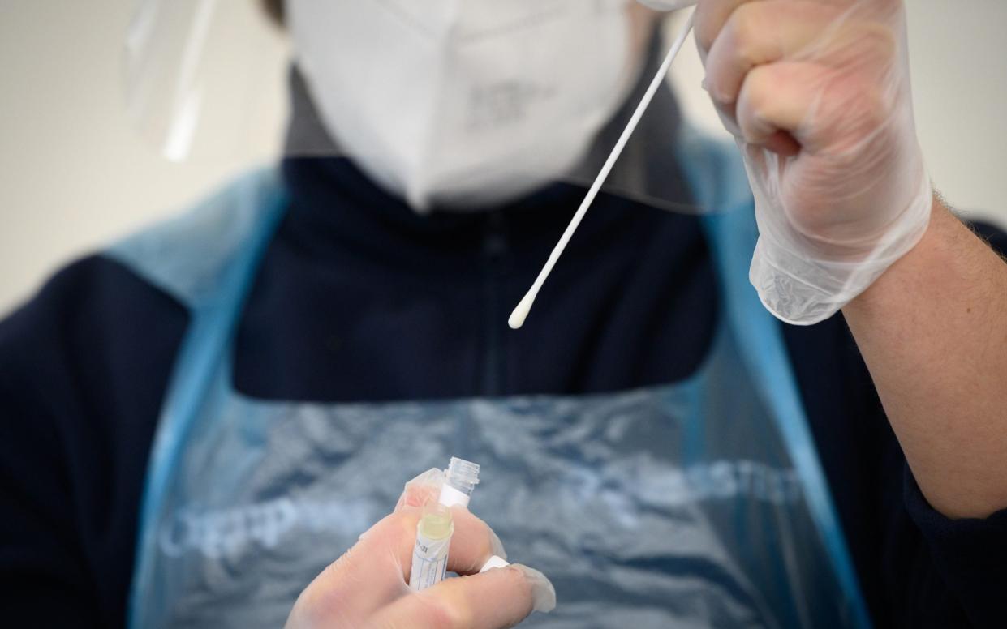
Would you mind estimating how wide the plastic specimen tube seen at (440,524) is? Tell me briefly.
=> 1.3cm or so.
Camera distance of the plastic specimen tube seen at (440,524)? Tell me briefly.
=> About 48.5cm.
